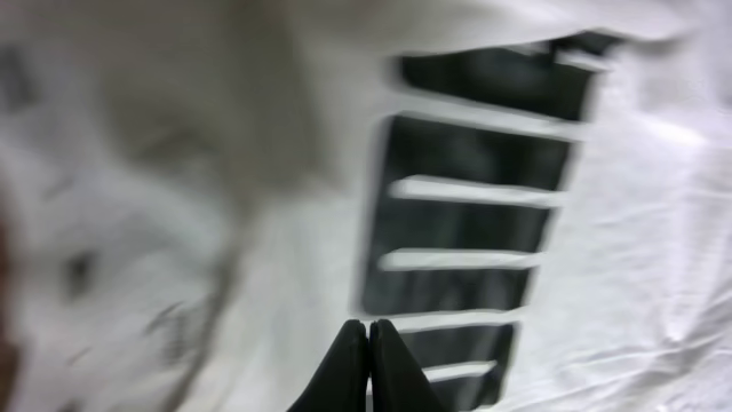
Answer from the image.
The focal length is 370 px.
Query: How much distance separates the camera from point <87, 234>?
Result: 10.7 centimeters
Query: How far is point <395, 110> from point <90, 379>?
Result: 13.4 centimeters
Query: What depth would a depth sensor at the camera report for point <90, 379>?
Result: 12.2 centimeters
